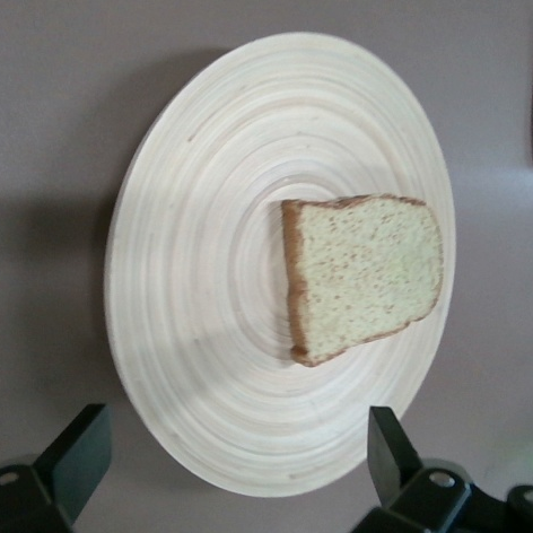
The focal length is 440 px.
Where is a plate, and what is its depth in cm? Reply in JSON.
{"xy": [297, 114], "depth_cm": 28.8}
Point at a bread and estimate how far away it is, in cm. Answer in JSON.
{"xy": [365, 255], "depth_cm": 32.8}
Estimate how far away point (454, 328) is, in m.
0.494
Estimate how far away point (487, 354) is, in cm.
55.0
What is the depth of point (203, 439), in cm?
26.2
